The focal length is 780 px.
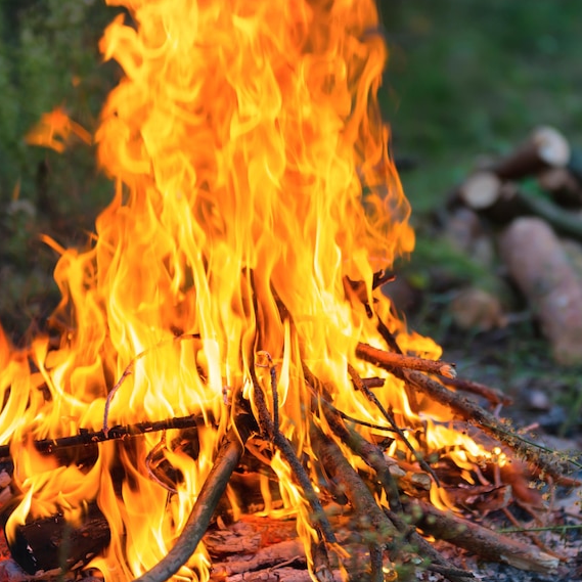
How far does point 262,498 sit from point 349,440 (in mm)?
441

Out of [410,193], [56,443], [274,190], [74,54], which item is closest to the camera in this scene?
[56,443]

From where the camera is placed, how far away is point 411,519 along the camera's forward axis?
279 cm

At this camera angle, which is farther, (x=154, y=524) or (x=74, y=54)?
(x=74, y=54)

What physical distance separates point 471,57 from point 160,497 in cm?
1124

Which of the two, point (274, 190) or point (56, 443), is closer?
point (56, 443)

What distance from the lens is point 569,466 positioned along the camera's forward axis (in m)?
2.92

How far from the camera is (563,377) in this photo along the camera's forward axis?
525 centimetres

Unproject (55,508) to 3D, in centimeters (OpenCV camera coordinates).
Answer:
(-84, 78, 275)

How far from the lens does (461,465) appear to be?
3.20m

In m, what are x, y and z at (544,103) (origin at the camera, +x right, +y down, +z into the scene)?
(3.94, -2.91, 12.21)

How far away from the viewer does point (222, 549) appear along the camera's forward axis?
2.89 m

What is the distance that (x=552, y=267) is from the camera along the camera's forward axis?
6389 mm

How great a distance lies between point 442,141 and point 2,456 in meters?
9.56

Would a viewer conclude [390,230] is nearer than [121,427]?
No

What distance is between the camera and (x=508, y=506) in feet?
11.3

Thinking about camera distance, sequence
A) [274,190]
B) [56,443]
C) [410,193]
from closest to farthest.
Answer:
[56,443] → [274,190] → [410,193]

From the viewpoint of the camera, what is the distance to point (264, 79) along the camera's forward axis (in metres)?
3.38

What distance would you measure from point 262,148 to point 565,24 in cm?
1226

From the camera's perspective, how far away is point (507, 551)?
9.51 feet

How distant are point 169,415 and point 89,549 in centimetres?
55

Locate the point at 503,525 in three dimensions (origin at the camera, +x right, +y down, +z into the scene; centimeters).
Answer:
(91, 100, 333)

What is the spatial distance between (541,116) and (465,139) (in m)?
1.35
